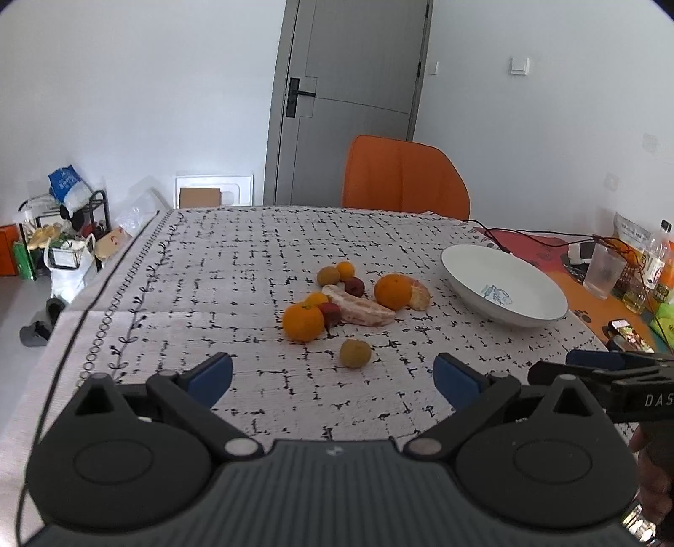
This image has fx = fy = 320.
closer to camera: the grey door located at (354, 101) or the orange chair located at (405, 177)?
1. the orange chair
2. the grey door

1. the orange chair

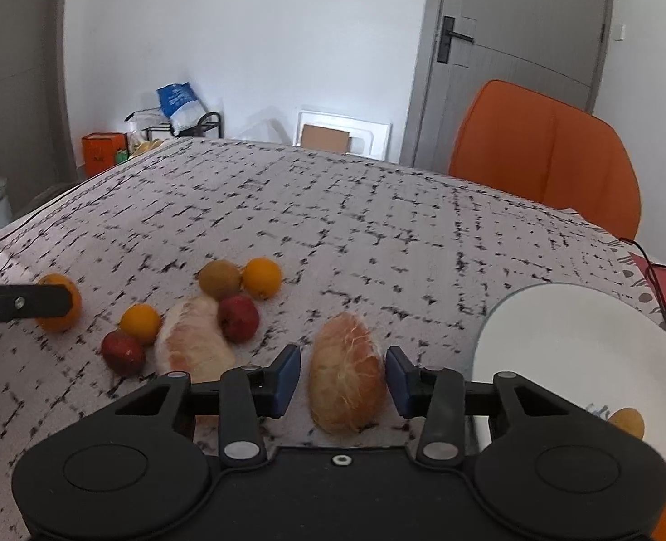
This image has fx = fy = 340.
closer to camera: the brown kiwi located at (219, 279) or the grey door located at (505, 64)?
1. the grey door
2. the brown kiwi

2. the brown kiwi

